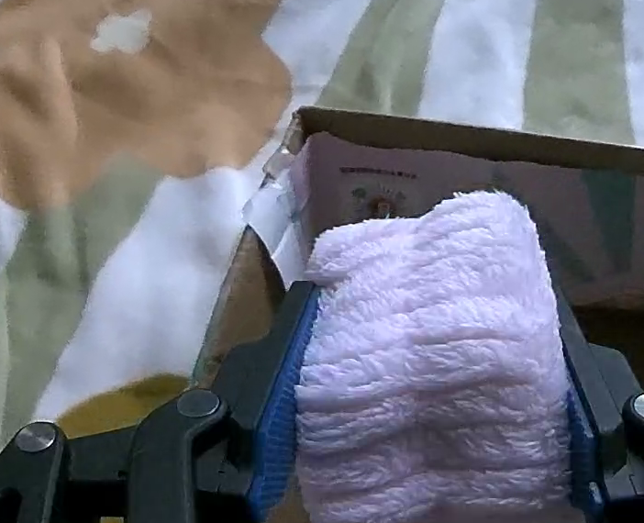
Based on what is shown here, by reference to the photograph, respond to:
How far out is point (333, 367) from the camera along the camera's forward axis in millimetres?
98

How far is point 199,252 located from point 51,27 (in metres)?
0.220

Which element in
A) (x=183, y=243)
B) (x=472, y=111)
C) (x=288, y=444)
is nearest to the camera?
(x=288, y=444)

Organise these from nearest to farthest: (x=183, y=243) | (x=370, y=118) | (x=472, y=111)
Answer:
(x=370, y=118) → (x=183, y=243) → (x=472, y=111)

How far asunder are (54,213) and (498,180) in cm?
25.0

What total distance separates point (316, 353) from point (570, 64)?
0.338m

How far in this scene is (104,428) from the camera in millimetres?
242

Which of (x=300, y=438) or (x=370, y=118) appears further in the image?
(x=370, y=118)

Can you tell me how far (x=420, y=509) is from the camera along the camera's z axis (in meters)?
0.090

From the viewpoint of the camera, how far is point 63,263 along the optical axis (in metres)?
0.293

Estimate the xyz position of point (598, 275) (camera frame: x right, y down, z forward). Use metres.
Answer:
(0.110, 0.009, 0.209)

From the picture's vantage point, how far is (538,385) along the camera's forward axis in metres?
0.084

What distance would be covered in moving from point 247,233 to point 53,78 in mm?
260

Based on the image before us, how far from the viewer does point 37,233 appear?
0.982 ft

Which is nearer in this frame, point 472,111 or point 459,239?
point 459,239

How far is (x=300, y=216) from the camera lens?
0.608 ft

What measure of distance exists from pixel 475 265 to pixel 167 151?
0.272 meters

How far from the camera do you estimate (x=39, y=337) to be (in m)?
0.271

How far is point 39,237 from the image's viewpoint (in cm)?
29.9

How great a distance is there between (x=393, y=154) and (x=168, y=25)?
26.9 centimetres

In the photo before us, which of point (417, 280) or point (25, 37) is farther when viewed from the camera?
point (25, 37)

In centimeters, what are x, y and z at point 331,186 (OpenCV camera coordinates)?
(0.3, -2.6, 19.3)

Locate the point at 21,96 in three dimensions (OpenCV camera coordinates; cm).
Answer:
(-20.3, -9.6, 32.5)
